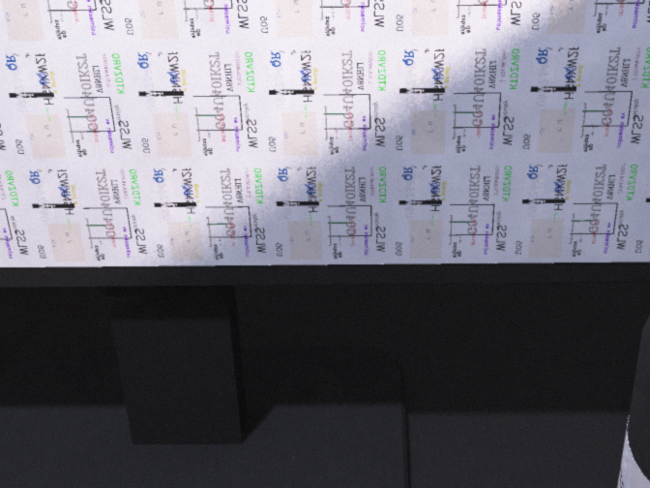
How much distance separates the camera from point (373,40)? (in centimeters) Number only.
42.7
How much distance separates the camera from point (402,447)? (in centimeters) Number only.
55.3
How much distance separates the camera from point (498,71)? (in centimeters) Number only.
43.2
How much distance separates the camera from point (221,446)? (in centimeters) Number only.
55.9
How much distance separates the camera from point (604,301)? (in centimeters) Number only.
66.4
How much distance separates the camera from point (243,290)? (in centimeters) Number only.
68.6
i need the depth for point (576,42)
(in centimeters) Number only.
42.4
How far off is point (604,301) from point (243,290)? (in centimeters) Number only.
21.9
